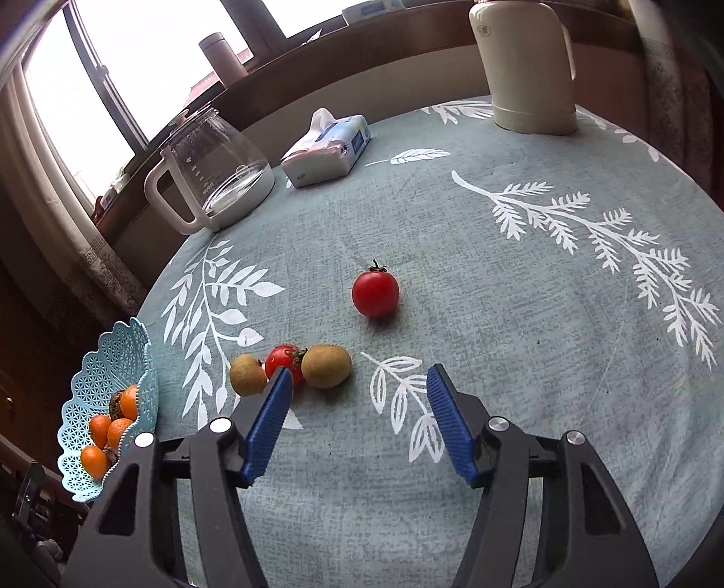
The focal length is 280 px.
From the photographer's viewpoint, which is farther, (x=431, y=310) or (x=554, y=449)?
(x=431, y=310)

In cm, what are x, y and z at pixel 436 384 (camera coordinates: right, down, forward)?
(3.1, 3.4, 10.5)

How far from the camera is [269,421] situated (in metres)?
0.085

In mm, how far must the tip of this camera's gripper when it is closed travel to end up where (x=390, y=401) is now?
25

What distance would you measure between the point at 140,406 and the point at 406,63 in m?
0.682

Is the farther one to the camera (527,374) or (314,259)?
(314,259)

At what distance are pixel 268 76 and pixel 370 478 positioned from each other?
68.6 cm

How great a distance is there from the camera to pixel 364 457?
0.124 metres

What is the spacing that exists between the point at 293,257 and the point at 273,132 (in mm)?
469

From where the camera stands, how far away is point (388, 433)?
0.128 m

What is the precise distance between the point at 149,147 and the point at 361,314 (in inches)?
37.96

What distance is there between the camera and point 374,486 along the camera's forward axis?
0.113 metres

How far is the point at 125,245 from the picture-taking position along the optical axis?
0.746 meters

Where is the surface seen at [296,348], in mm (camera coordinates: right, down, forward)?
(-39, 31, 165)

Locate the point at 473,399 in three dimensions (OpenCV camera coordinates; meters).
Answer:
(0.039, 0.035, 0.086)

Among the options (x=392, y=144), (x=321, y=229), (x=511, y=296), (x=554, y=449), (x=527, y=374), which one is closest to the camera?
(x=554, y=449)

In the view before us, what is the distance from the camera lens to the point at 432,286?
0.174 m

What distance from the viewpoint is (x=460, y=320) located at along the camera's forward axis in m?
0.151

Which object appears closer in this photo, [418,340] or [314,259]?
[418,340]

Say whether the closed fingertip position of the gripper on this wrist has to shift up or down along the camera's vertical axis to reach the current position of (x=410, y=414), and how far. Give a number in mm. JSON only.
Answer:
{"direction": "down", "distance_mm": 22}

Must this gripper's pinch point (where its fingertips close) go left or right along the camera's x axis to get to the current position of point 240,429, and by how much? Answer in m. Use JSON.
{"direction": "left", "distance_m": 0.038}

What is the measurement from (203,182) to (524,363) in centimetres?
47.3

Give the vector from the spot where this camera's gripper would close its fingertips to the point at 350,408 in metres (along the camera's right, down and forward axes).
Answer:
(-0.006, 0.024, 0.015)

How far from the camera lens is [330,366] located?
14.7 cm

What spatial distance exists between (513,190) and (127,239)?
1.108 metres

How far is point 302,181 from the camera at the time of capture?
35.8cm

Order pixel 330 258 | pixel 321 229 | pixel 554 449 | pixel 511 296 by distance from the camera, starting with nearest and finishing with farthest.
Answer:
1. pixel 554 449
2. pixel 511 296
3. pixel 330 258
4. pixel 321 229
